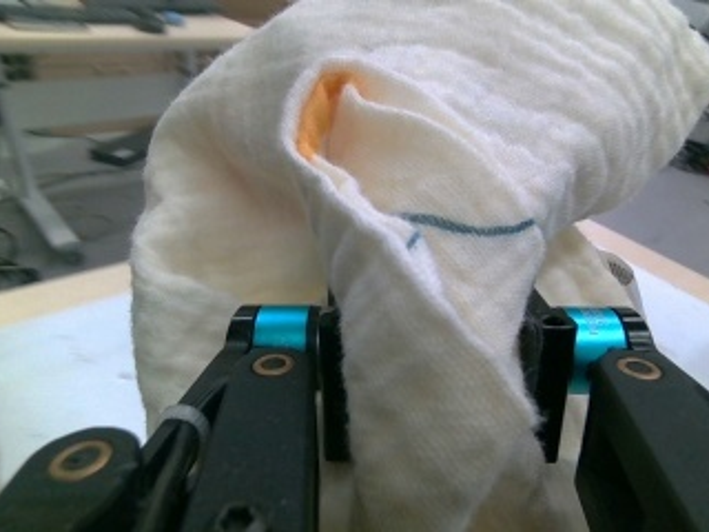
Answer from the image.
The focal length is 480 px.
The point at <382, 315> appears at a camera distance of 7 centimetres.
From the viewpoint of this photo, the point at <344, 158> is 9 centimetres away.
Along the camera's viewing axis, the point at <466, 404> is 7 centimetres out.
The distance between the lens and the point at <393, 428> is 7 centimetres.
The point at <495, 78> sits 9 centimetres from the camera.
The camera depth at the point at <373, 468> is 7 centimetres.
The camera is separated from the point at <422, 495> by 7 centimetres.
The segment joining the point at <495, 78> and the point at <382, 315> has a length of 5 centimetres.
